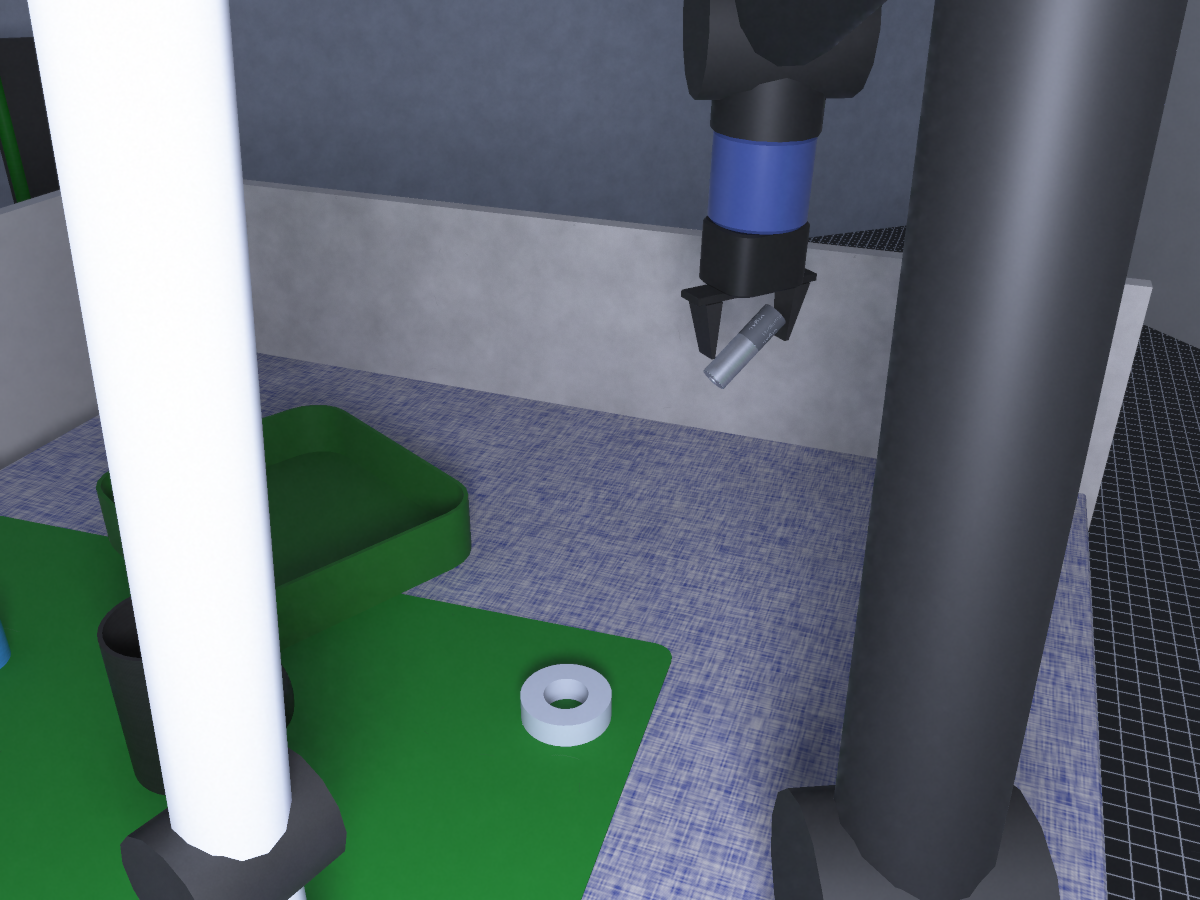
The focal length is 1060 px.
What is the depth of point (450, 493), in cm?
96.1
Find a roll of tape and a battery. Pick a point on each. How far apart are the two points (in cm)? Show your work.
Roll of tape: at (566, 721), depth ≈ 73.2 cm
Battery: at (744, 346), depth ≈ 79.6 cm
Gap across the image ≈ 29.5 cm
Depth gap = 79.6 − 73.2 = 6.4 cm
Straight-line distance = √(gap across the image² + depth gap²) = √(29.5² + 6.4²) = 30.2 cm
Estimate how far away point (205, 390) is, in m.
0.320
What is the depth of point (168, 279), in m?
0.297
